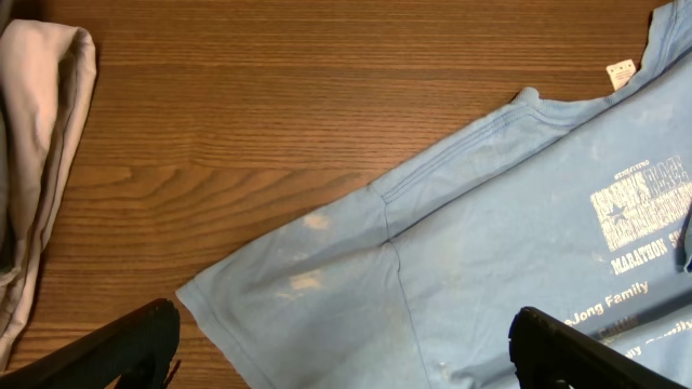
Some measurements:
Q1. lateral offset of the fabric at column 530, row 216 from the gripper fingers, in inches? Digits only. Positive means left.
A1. -6.1

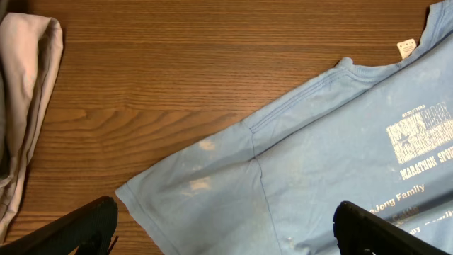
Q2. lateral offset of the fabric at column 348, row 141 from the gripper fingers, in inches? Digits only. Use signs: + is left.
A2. -6.1

